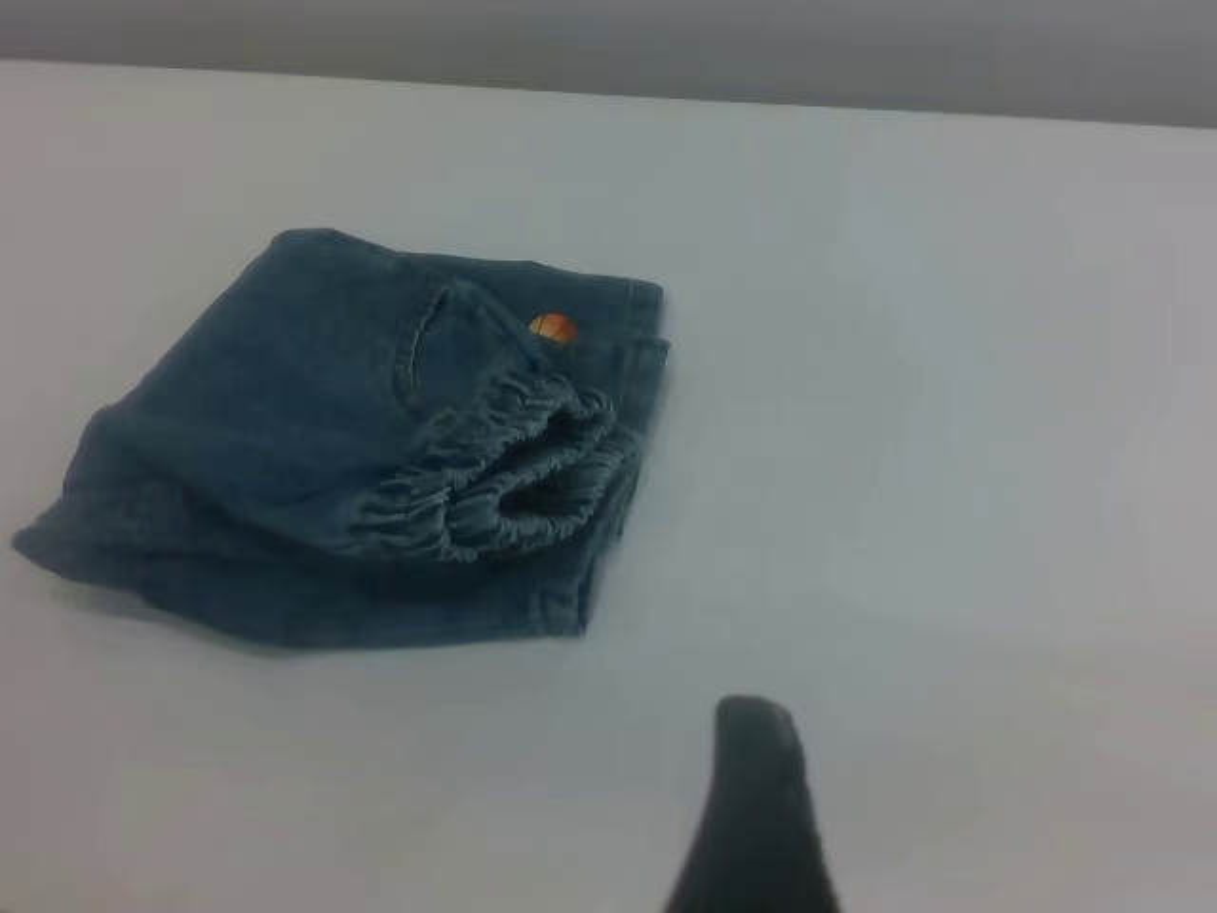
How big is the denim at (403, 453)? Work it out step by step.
Physical span ≈ 26.0 cm
Edges: (110, 407), (632, 490)
Apparent span = √((632 − 110)² + (490 − 407)²) = 529 px
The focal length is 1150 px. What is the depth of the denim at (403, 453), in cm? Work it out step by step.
Depth = focal length × physical span / apparent span = 1150 × 26.0 / 529 = 56.5 cm
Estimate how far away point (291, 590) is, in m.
0.512
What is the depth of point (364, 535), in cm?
48.4
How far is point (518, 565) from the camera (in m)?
0.505
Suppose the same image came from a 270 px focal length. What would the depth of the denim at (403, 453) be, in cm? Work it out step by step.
Depth = focal length × physical span / apparent span = 270 × 26.0 / 529 = 13.3 cm
